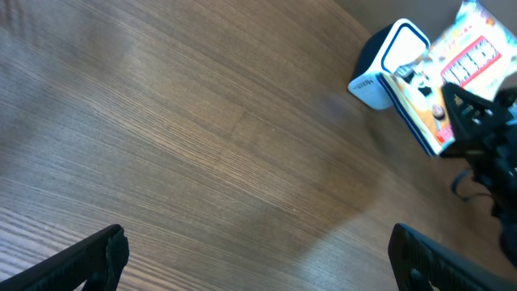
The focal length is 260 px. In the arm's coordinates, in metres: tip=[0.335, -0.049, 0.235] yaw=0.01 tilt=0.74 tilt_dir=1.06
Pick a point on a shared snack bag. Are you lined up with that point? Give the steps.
Shared snack bag: at (469, 60)
Spot straight below the gripper: (173, 204)
Offset right in the image ≈ 0.350 m
Offset up in the image ≈ 0.194 m
Image right, in the arm's axes = (cos(yaw), sin(yaw)) = (cos(0.01), sin(0.01)) = (1.000, 0.010)
Image up, in the arm's axes = (-sin(yaw), cos(yaw)) = (-0.010, 1.000)
Move = offset right × image right + offset up × image up = 0.350 × (1.000, 0.010) + 0.194 × (-0.010, 1.000) = (0.348, 0.198) m
Goal = tip + move = (0.335, -0.049) + (0.348, 0.198) = (0.683, 0.149) m
Distance to move = √(0.348² + 0.198²) = 0.400 m
Lined up (within 0.02 m)? 0.400 ≥ 0.02, so no
